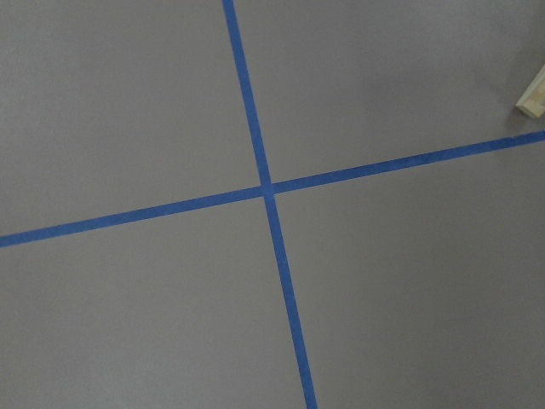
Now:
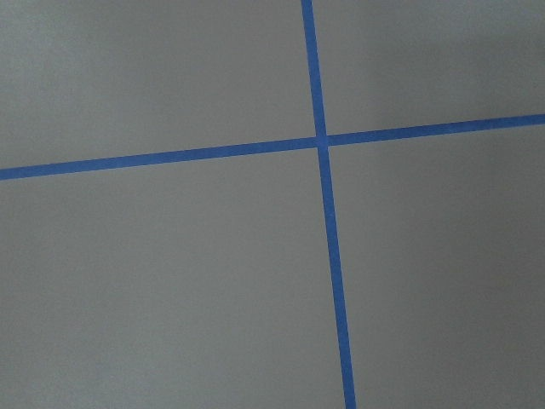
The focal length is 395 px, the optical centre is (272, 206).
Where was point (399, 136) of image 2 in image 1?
[345, 178]
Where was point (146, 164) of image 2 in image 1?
[92, 229]
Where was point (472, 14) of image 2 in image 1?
[407, 47]
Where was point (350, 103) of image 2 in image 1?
[292, 149]
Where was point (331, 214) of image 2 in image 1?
[283, 262]
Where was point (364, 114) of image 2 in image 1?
[308, 158]
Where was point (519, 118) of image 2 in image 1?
[464, 148]
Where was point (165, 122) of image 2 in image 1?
[107, 184]
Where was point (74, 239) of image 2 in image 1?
[27, 310]
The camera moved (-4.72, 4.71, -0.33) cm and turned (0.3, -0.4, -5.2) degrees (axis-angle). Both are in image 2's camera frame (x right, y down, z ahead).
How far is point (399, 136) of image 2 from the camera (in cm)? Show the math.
Same point in image 1: (345, 178)
Lens distortion: small
Corrected for the turn = (345, 178) rotated by (-0.3, 0.4, 5.2) degrees = (350, 187)
Disparity in y = 187 - 136 = 51 px
Pixels from centre = 187 - 206 = -19 px
Depth = (focal length * move down - pixels from centre * move ahead) / disparity = (395 * 4.71 - (-19) * (-0.33)) / 51 = (1860.45 - 6.27) / 51 = 1854.18 / 51 = 36.4 cm
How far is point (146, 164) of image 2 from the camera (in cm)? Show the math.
Same point in image 1: (92, 229)
Lens distortion: small
Corrected for the turn = (92, 229) rotated by (-0.3, 0.4, 5.2) degrees = (94, 215)
Disparity in x = 94 - 146 = -52 px
Pixels from centre = 94 - 272 = -178 px
Depth = (focal length * move right - pixels from centre * move ahead) / disparity = (395 * (-4.72) - (-178) * (-0.33)) / (-52) = (-1864.4 - 58.74) / (-52) = -1923.14 / (-52) = 37.0 cm
